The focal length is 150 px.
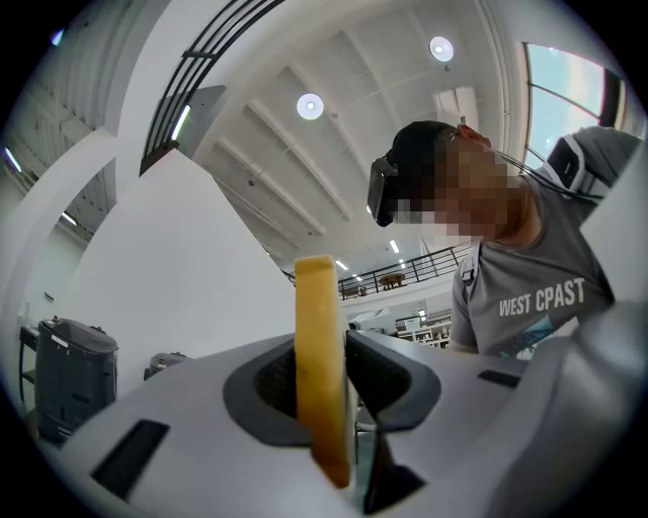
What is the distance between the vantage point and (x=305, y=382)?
0.244 ft

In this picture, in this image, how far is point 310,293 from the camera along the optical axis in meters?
0.093

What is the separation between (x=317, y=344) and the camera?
0.082 metres

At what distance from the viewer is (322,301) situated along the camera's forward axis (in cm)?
9.1

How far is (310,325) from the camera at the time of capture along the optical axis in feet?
0.283

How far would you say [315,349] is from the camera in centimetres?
8.1

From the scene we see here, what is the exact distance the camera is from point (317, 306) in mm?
90
